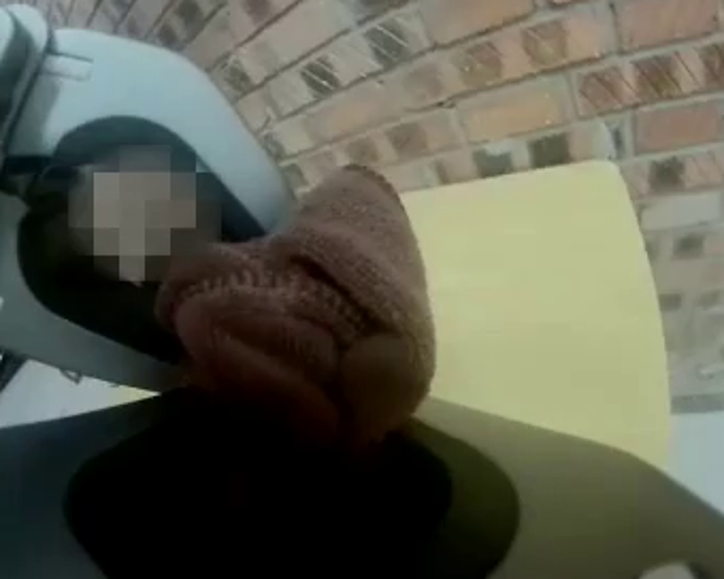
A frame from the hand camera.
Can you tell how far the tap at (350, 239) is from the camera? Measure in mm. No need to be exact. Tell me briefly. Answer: I can't tell, because I don't see any tap.
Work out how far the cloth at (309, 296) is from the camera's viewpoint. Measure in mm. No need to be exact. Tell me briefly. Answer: The camera sees the cloth at (309, 296) at a depth of 77 millimeters.
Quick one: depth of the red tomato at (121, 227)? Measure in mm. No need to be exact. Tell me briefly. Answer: I don't see a red tomato.
